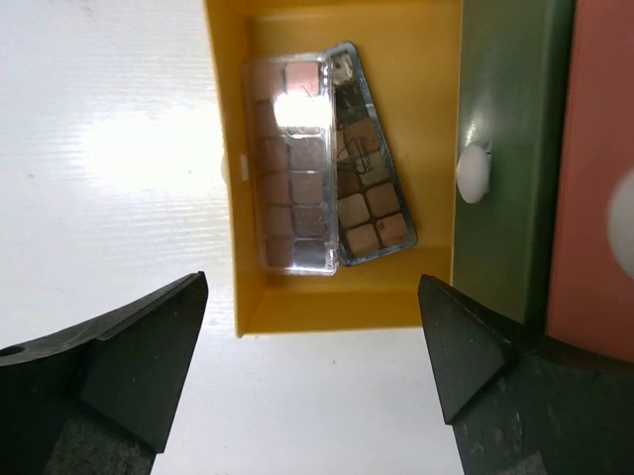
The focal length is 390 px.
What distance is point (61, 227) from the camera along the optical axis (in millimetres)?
266

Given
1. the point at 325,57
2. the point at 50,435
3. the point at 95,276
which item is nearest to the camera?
the point at 50,435

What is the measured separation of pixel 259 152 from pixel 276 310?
97 millimetres

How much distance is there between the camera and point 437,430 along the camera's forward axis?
0.304 meters

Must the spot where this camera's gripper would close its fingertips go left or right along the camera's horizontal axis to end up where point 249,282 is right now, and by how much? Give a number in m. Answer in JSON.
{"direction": "left", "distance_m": 0.039}

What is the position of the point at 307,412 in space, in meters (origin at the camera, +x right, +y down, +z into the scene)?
(-0.014, 0.138, 0.300)

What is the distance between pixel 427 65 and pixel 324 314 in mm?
164

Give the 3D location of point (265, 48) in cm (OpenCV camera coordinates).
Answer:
(-3.7, -11.3, 23.6)

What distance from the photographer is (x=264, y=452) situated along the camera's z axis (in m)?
0.311

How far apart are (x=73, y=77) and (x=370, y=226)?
0.690 feet

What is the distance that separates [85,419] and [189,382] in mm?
238

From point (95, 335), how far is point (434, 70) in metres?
0.226

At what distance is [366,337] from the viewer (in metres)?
0.284

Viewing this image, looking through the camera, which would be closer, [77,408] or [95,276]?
[77,408]

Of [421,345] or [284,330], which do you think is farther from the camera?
[421,345]

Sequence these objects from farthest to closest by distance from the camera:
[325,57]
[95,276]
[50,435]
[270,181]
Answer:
[95,276]
[270,181]
[325,57]
[50,435]

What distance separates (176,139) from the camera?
251 mm

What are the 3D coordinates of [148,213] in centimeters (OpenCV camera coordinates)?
(-12.1, -1.5, 26.3)

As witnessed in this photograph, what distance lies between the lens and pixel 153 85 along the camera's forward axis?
0.243 m

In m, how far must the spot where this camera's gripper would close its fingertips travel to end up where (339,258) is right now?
0.109

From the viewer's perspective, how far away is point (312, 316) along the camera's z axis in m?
0.235

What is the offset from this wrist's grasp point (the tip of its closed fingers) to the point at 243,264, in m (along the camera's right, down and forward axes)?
(-0.040, -0.002, 0.067)

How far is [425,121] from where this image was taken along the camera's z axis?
0.796 ft

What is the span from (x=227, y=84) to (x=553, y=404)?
0.629 ft

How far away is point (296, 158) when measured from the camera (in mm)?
236

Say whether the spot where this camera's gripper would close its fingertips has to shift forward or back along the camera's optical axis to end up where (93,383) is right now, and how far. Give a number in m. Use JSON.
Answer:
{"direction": "back", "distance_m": 0.070}

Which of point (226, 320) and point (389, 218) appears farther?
point (226, 320)
